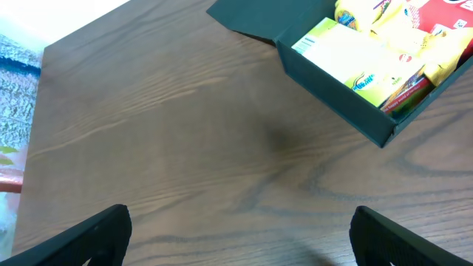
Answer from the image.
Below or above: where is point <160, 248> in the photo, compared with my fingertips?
below

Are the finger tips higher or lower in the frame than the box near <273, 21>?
lower

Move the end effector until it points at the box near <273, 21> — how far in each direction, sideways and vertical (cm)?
6 centimetres to the right, 6 centimetres up

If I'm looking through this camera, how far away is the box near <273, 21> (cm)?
43 centimetres

